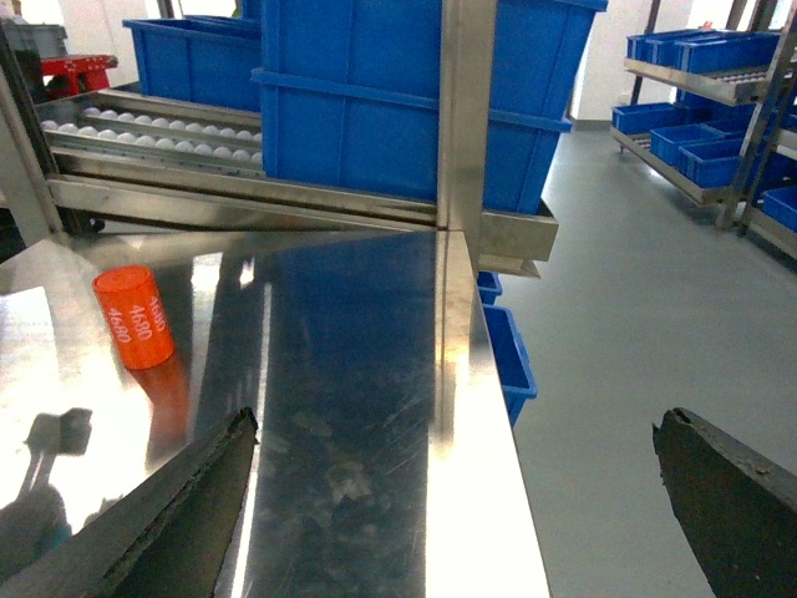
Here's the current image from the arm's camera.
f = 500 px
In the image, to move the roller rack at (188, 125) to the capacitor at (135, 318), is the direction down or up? down
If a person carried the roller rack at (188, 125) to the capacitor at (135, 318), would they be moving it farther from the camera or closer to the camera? closer
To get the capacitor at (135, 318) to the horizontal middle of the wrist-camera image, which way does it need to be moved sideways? right
